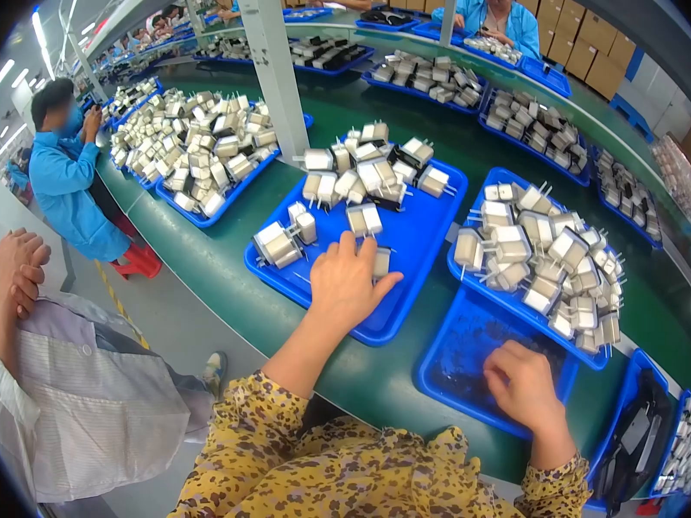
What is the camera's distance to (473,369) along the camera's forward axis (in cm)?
31.3

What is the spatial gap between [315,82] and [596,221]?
0.965 meters

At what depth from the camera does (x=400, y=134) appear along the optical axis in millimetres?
696

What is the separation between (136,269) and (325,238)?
1399 mm

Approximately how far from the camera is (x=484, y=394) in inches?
11.68

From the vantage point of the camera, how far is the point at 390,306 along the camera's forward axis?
0.362 metres

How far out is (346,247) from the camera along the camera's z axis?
33.1 centimetres

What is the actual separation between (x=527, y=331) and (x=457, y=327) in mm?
122

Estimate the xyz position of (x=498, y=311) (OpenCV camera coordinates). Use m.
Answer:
(0.228, 0.079, 0.344)

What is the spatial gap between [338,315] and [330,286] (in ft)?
0.117

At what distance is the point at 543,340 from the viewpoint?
1.034ft

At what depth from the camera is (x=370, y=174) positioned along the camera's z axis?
0.375 m

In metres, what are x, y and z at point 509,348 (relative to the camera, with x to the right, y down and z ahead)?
(0.192, 0.105, 0.256)

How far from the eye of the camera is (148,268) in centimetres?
118.3

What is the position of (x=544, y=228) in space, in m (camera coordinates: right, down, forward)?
(0.275, -0.044, 0.290)

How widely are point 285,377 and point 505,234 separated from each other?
0.321 meters

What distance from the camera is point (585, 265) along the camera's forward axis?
0.857 ft
